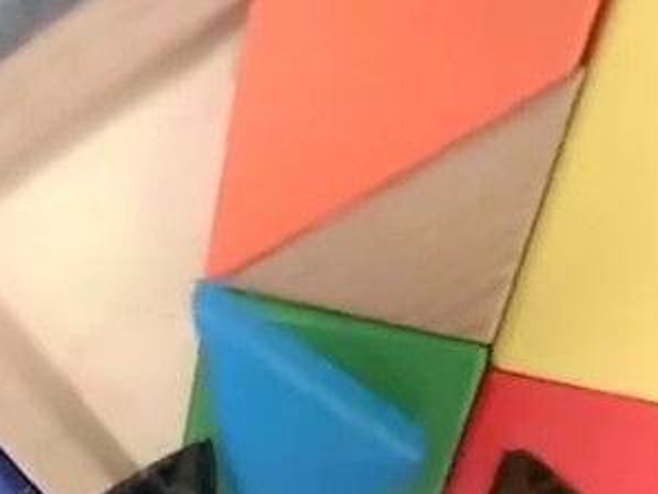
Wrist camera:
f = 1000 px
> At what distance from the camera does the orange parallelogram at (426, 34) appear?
11.1 cm
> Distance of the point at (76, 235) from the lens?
12.9 cm
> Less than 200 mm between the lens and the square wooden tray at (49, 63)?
yes
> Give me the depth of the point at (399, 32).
11.1 cm
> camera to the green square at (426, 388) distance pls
12.8 cm
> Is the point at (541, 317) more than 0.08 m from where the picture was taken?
yes
